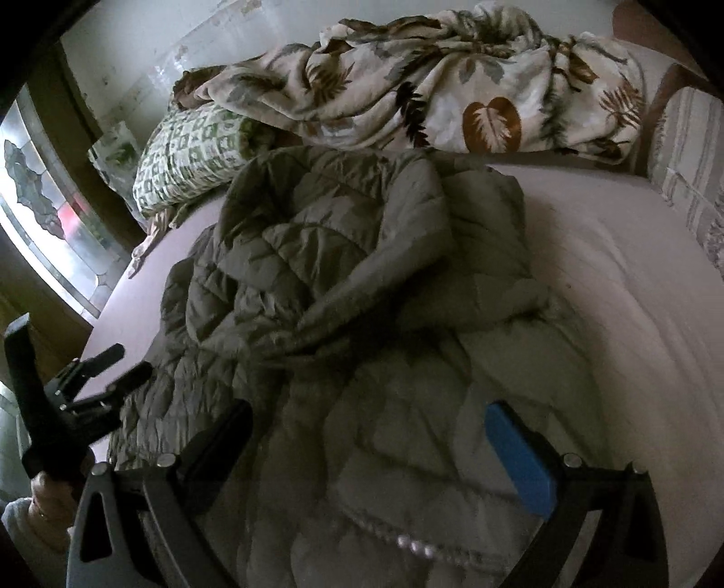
Looking from the camera, how much further away is the bed near (589, 253) than point (136, 377)? A rough figure will do. Reply in plain English.
Behind point (136, 377), at a greater camera distance, sits the bed near (589, 253), by 8 centimetres.
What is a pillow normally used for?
It is used to support the head while resting or sleeping.
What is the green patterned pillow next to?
A leaf-patterned blanket
in the picture how much farther away point (158, 155) is than point (390, 516)
A rough figure will do. Reply in plain English.
Taking point (390, 516) as the reference, point (158, 155) is farther away by 33 centimetres.
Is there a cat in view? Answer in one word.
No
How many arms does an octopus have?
Eight arms
